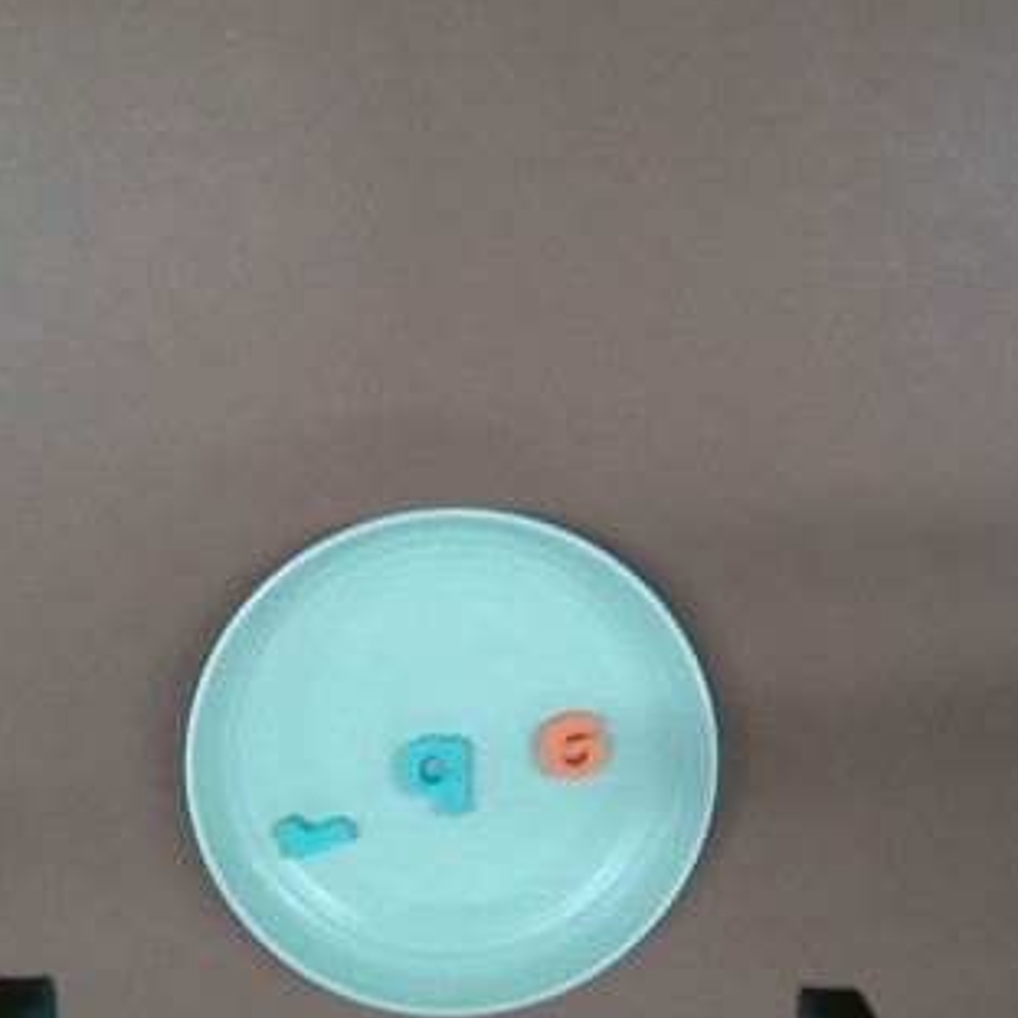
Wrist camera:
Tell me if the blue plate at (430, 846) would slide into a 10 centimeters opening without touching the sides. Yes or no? no
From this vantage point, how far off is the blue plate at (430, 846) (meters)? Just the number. 0.501
